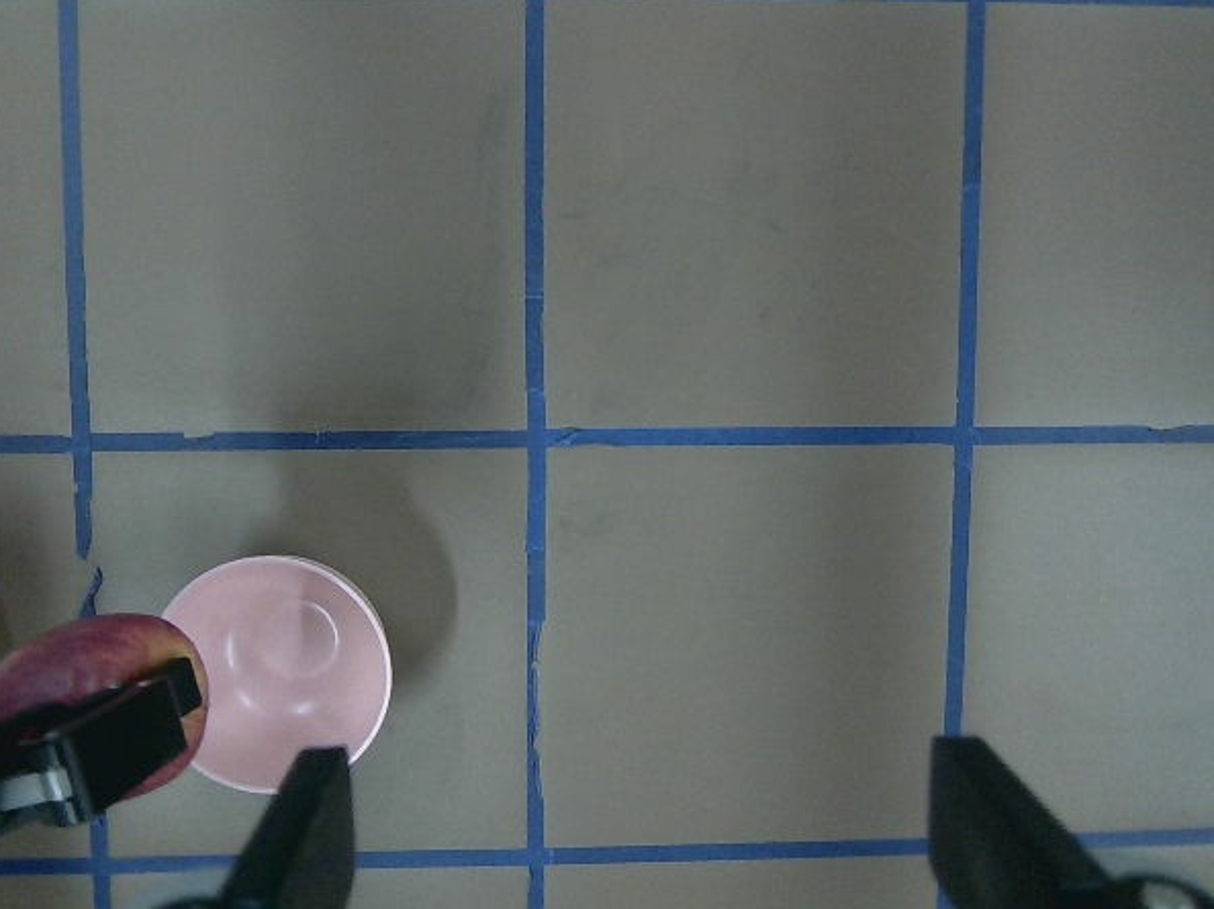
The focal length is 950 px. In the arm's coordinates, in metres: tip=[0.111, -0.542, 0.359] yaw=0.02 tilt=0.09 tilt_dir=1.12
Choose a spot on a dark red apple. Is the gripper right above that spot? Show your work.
Dark red apple: at (80, 658)
Spot straight below the gripper: (565, 511)
Error right in the picture ≈ -0.193 m
Error up in the picture ≈ -0.034 m
Picture right, in the arm's axes = (cos(yaw), sin(yaw)) = (cos(0.02), sin(0.02)) = (1.000, 0.020)
Picture up, in the arm's axes = (-sin(yaw), cos(yaw)) = (-0.020, 1.000)
Move = error right × picture right + error up × picture up = -0.193 × (1.000, 0.020) + (-0.034) × (-0.020, 1.000) = (-0.192, -0.038) m
Target = tip + move = (0.111, -0.542) + (-0.192, -0.038) = (-0.081, -0.580) m
Length of the move = √((-0.192)² + (-0.038)²) = 0.196 m
Lined up (within 0.02 m)? 0.196 ≥ 0.02, so no
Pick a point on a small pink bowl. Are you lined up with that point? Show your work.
Small pink bowl: at (289, 642)
Spot straight below the gripper: (565, 511)
Error right in the picture ≈ -0.154 m
Error up in the picture ≈ -0.069 m
Picture right, in the arm's axes = (cos(yaw), sin(yaw)) = (cos(0.02), sin(0.02)) = (1.000, 0.020)
Picture up, in the arm's axes = (-sin(yaw), cos(yaw)) = (-0.020, 1.000)
Move = error right × picture right + error up × picture up = -0.154 × (1.000, 0.020) + (-0.069) × (-0.020, 1.000) = (-0.153, -0.072) m
Target = tip + move = (0.111, -0.542) + (-0.153, -0.072) = (-0.042, -0.614) m
Length of the move = √((-0.153)² + (-0.072)²) = 0.169 m
Lined up (within 0.02 m)? 0.169 ≥ 0.02, so no
